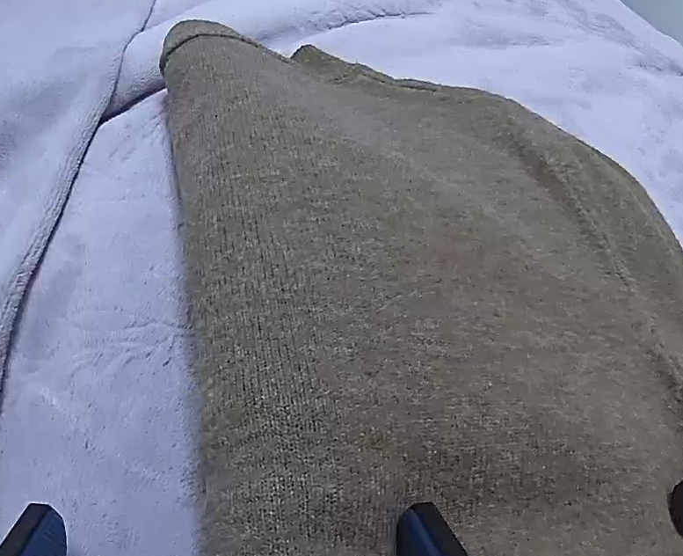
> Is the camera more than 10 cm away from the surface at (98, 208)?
Yes.
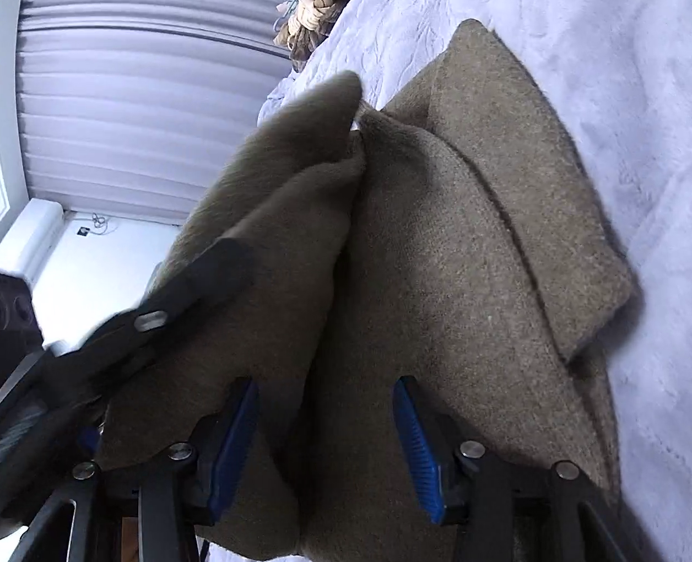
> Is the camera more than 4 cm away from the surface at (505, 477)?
Yes.
